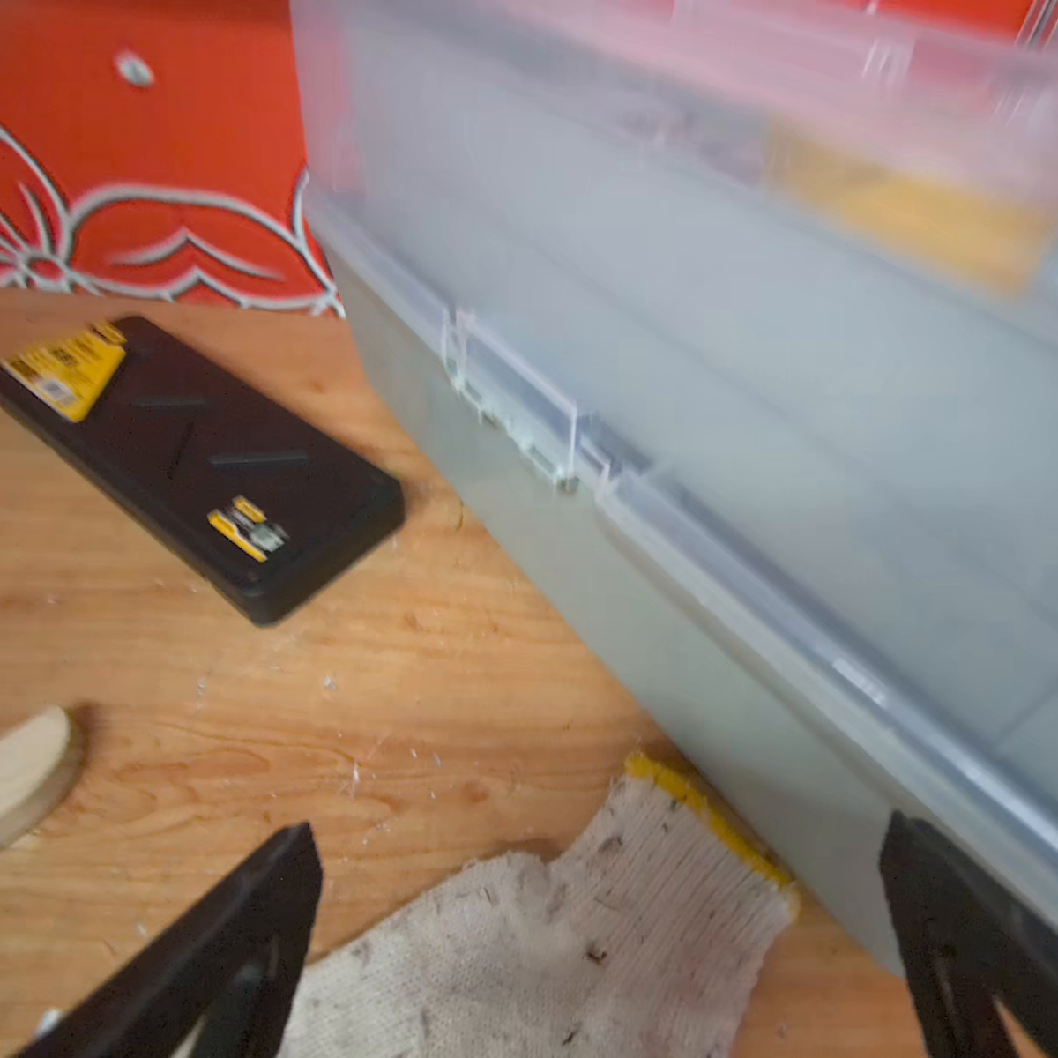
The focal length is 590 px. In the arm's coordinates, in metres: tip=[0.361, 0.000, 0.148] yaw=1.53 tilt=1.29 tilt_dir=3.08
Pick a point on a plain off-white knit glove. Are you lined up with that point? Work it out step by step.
Plain off-white knit glove: pixel (551, 943)
Where the gripper would land, going straight down: (559, 1019)
Offset right in the image ≈ -0.004 m
Offset up in the image ≈ 0.018 m
Image right, in the arm's axes = (cos(yaw), sin(yaw)) = (cos(1.53), sin(1.53)) = (0.041, 0.999)
Image up, in the arm's axes = (-sin(yaw), cos(yaw)) = (-0.999, 0.041)
Move = offset right · image right + offset up · image up = -0.004 · (0.041, 0.999) + 0.018 · (-0.999, 0.041) = (-0.018, -0.003) m
Target = tip + move = (0.361, 0.000) + (-0.018, -0.003) = (0.343, -0.003) m
Distance to move = √((-0.018)² + (-0.003)²) = 0.018 m
Lined up (within 0.02 m)? 0.018 < 0.02, so yes
